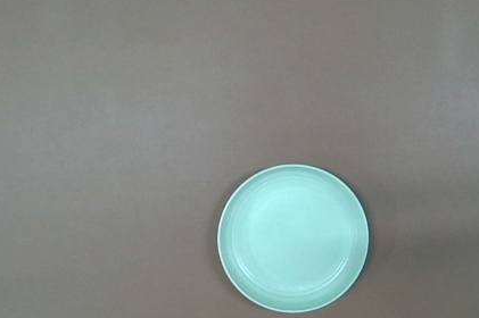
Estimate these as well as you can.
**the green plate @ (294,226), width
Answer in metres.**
Around 0.200 metres

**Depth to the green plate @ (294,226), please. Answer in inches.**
Around 23.9 inches

